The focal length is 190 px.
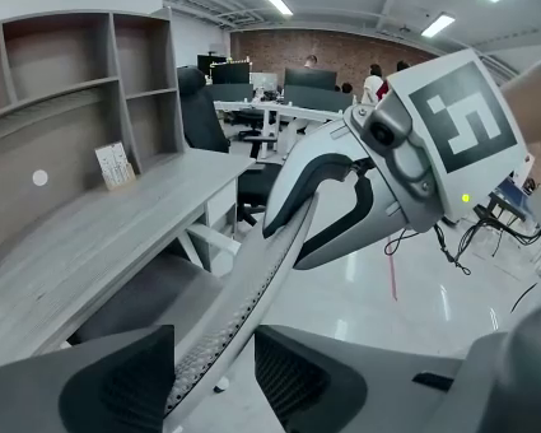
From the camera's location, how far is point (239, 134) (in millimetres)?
3927

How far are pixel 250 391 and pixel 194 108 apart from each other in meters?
1.527

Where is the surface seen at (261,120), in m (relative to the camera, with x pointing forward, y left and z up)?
(3.449, 0.109, 1.799)

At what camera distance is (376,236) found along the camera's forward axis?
5.52 inches

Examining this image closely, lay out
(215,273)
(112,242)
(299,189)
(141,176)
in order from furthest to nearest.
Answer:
(215,273)
(141,176)
(112,242)
(299,189)

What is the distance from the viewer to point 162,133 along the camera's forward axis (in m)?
0.749

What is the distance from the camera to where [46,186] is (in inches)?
13.34

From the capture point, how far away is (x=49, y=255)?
0.246 metres

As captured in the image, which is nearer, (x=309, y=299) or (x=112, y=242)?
(x=112, y=242)

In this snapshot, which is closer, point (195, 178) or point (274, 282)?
point (274, 282)

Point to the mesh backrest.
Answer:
(256,275)

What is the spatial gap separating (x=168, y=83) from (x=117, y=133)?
0.301 metres

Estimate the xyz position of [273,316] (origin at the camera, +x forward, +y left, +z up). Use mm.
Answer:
(973, -32, -539)

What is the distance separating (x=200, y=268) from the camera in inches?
27.16

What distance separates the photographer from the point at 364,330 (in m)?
0.974

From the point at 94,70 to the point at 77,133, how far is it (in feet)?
0.739

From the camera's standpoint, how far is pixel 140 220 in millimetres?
393

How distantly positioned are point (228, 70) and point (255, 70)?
3319 millimetres
